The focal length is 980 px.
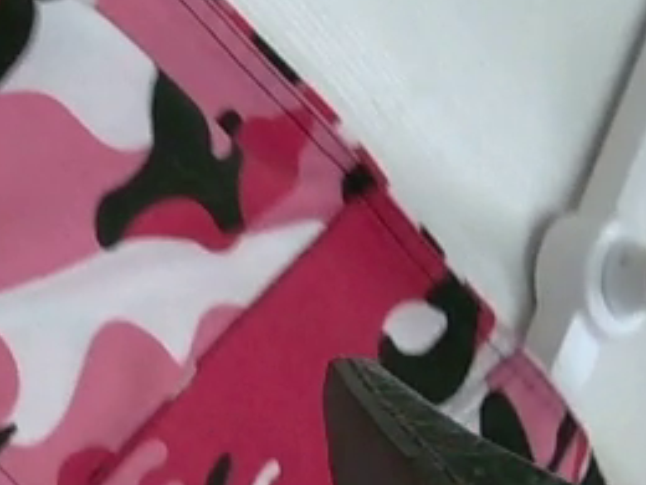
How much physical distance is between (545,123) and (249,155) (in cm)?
17.9

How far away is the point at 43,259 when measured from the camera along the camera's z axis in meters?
0.303

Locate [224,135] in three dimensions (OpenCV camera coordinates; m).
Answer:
(-0.035, -0.037, 0.340)

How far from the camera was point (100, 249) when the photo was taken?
0.315m

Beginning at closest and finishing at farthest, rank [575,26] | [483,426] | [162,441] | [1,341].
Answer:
[1,341]
[162,441]
[483,426]
[575,26]

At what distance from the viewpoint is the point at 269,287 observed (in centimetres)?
36.5

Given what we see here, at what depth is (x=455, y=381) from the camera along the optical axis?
41.7 centimetres

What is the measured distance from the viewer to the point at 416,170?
41.9 cm

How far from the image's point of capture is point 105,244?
31.7 centimetres

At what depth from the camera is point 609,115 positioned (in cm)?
50.5

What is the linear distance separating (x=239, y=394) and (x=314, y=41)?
0.140m

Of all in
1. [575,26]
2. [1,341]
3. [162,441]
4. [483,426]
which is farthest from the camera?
[575,26]

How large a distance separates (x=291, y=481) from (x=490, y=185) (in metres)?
0.163

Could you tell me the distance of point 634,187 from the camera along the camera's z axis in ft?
1.567

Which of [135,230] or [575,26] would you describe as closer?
[135,230]

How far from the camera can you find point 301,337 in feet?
1.227

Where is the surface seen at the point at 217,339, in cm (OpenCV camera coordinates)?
(-3.9, 3.5, 34.9)

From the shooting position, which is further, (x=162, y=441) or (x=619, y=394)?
(x=619, y=394)

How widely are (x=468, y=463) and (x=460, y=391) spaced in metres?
0.322

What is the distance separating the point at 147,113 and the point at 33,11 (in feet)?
0.175

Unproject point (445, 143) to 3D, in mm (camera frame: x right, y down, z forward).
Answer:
(51, -42, 430)
